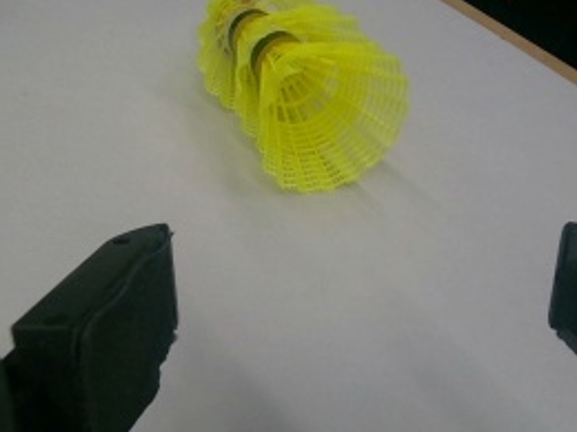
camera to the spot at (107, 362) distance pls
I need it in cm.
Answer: 6.9
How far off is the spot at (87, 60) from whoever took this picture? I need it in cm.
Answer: 23.6
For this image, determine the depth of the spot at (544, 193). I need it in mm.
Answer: 245
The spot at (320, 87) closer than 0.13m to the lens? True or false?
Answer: false
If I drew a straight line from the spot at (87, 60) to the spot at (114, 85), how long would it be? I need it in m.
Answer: 0.023
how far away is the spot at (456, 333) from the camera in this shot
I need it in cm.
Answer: 16.9
